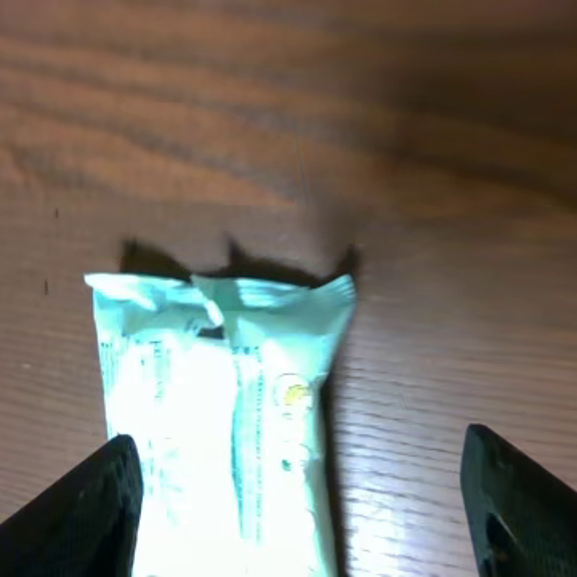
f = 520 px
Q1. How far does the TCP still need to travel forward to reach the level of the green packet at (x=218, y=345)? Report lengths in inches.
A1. about 2.4 in

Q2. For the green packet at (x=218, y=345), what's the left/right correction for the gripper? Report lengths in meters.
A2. left by 0.021 m

